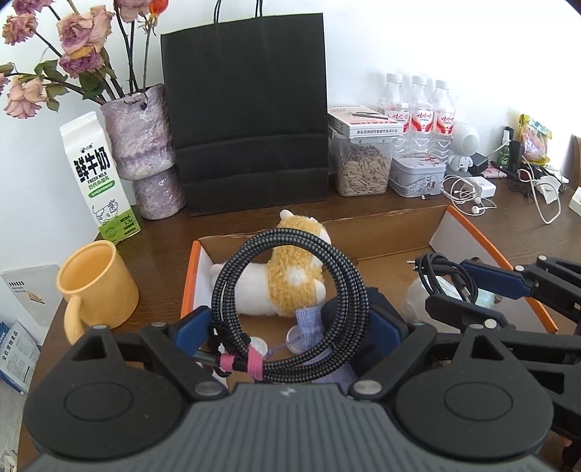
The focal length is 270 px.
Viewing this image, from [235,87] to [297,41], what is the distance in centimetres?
11.9

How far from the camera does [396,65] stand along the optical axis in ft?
1.451

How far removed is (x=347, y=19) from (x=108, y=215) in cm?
56.8

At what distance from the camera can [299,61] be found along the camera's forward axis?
0.340 meters

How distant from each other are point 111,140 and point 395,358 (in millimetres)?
489

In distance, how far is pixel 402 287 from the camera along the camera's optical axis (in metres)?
0.309

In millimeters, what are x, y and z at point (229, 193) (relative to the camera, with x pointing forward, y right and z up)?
(458, -104, 86)

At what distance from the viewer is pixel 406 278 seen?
31.9 cm

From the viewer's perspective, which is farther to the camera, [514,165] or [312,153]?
[514,165]

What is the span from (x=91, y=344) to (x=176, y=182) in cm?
44.3

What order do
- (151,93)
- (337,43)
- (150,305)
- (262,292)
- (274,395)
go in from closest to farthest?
(274,395), (262,292), (150,305), (151,93), (337,43)

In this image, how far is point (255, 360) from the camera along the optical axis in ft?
0.405

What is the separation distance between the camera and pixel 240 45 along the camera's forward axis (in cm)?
32.2

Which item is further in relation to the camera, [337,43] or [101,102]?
[337,43]

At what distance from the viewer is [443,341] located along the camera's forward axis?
0.080m

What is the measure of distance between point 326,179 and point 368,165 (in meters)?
0.081

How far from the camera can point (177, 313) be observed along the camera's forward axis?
300 mm

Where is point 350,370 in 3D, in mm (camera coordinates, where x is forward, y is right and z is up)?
(213, 53, -111)

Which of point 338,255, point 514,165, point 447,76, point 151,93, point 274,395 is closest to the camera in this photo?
point 274,395

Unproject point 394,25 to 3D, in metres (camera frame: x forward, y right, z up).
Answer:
(0.388, 0.214, 0.441)

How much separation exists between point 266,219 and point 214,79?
9.71 inches

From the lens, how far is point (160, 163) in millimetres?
407

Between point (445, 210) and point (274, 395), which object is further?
point (445, 210)
